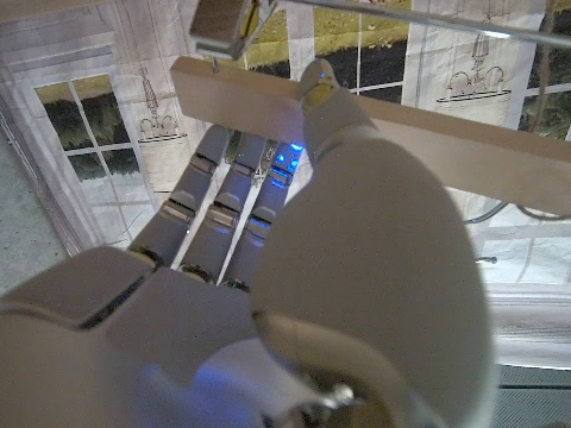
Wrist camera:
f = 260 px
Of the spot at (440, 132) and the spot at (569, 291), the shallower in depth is the spot at (440, 132).
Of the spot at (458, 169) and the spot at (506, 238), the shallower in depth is the spot at (458, 169).
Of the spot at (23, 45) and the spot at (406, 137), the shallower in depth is the spot at (406, 137).
